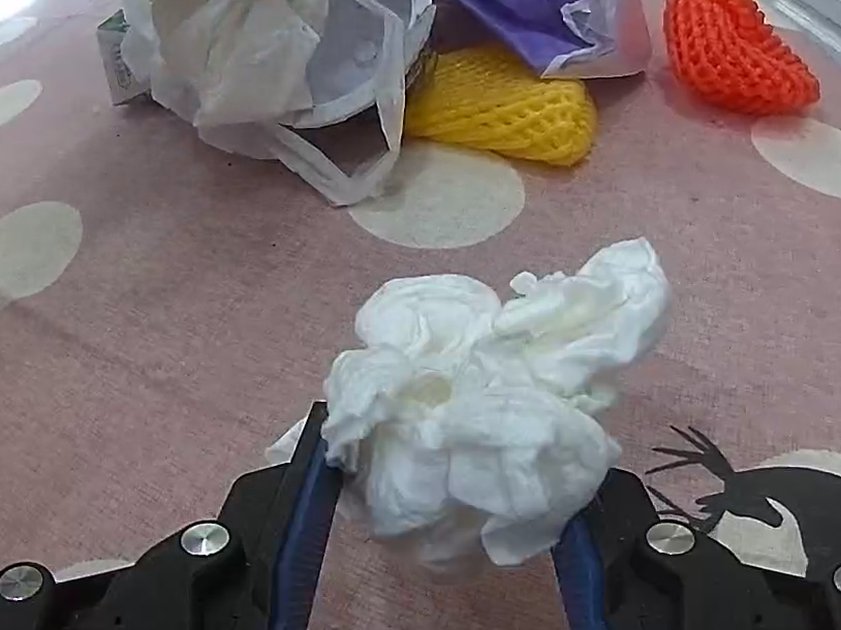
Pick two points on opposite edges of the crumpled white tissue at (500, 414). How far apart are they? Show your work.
Actual size ≈ 5.1 cm
Opposite edges: (327, 444), (616, 395)
Apparent size = sqrt((616 - 327)^2 + (444 - 395)^2) = 293 px
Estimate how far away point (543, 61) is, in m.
0.260
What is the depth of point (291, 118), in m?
0.226
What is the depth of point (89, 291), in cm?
21.4
